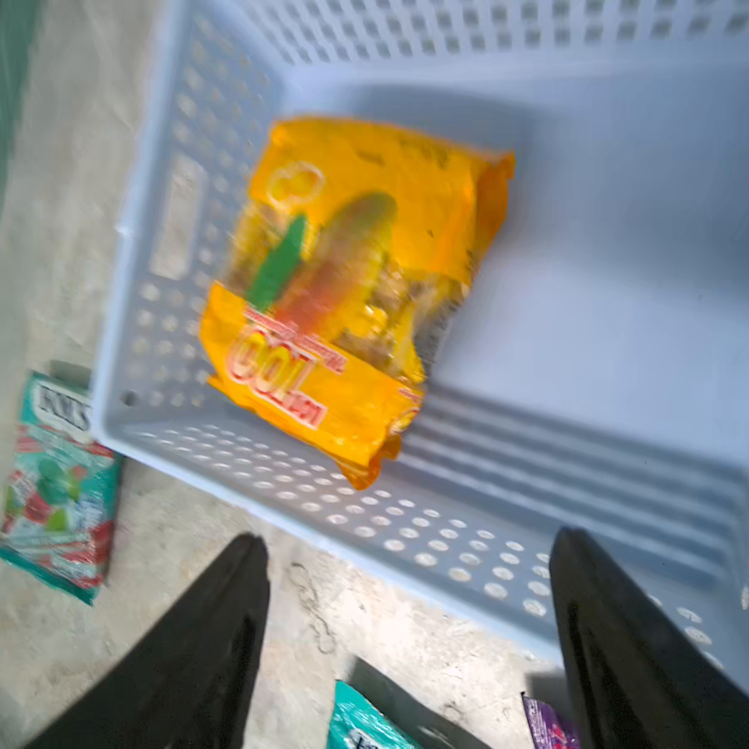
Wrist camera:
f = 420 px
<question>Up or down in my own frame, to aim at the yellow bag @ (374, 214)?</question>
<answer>up</answer>
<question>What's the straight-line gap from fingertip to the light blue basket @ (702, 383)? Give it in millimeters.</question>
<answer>174</answer>
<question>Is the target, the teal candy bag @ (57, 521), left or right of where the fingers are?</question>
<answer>left</answer>
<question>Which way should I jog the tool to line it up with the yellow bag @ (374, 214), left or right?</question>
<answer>left</answer>
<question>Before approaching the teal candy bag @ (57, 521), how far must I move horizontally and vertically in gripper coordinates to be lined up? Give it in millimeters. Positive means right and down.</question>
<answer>[-280, 167]</answer>
